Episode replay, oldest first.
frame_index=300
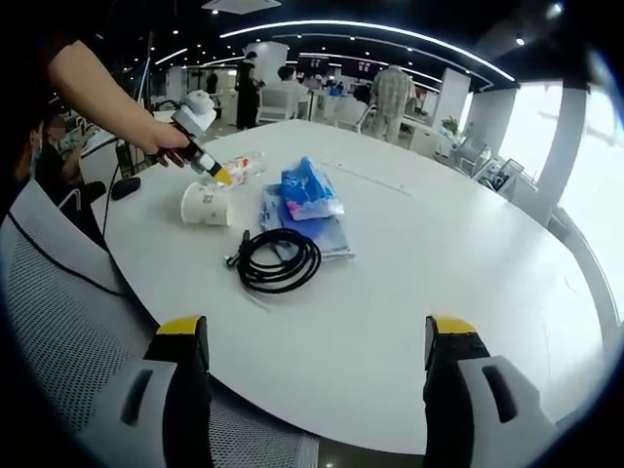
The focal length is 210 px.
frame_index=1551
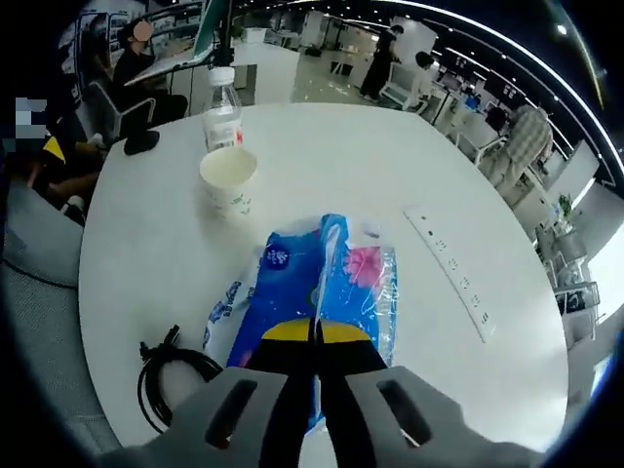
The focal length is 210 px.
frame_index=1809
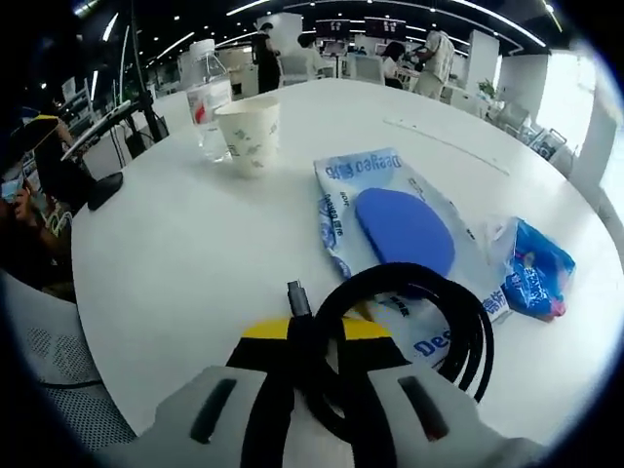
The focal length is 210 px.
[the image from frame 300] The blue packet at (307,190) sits 36.7 cm from the camera.
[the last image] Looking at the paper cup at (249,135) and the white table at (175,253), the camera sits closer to the white table.
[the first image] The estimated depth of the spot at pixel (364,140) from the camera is 93.9 cm.
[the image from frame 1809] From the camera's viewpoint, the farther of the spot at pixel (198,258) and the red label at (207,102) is the red label at (207,102).
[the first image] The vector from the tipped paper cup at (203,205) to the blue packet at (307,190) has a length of 18.3 cm.
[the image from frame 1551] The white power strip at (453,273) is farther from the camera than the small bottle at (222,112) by 8.8 cm.
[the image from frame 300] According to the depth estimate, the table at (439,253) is 34.7 cm from the camera.
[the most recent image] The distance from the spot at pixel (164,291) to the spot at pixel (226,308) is 6.3 cm.
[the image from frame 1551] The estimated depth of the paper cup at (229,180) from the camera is 20.2 cm.
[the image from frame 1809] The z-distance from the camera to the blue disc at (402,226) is 15.8 cm.
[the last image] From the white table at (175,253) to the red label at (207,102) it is 17.7 cm.
